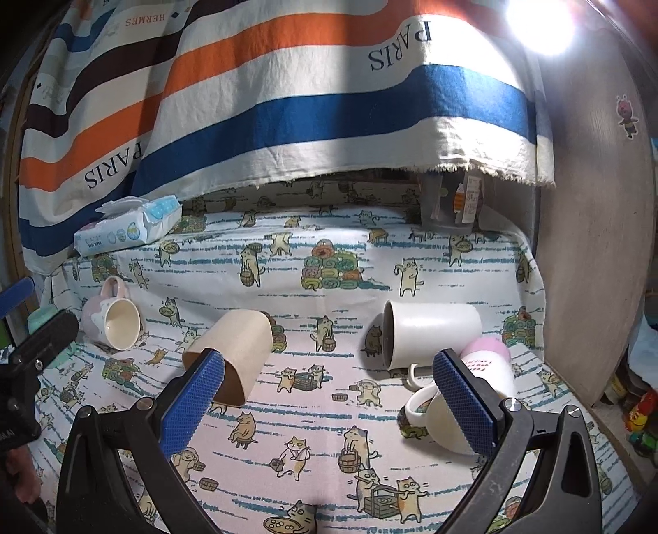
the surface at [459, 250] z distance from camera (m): 0.298
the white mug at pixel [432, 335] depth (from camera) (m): 0.250
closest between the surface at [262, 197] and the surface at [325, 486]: surface at [325, 486]
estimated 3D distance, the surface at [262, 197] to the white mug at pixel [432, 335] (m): 0.356
